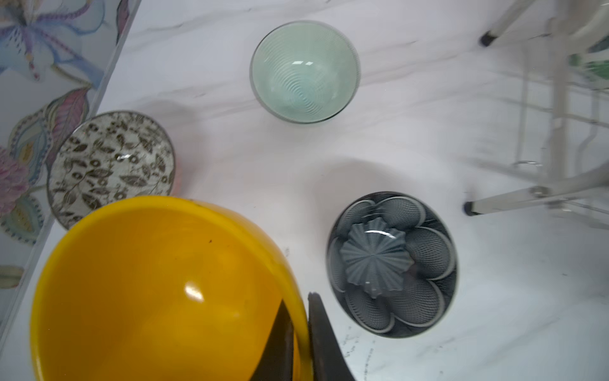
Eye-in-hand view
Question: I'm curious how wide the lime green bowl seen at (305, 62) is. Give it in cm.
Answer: Approx. 11.5 centimetres

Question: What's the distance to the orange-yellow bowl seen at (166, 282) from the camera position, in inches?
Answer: Approx. 4.8 inches

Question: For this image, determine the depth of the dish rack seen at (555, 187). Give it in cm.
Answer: Approx. 17.0 centimetres

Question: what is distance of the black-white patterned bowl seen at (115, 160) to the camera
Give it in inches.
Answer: Approx. 9.5 inches

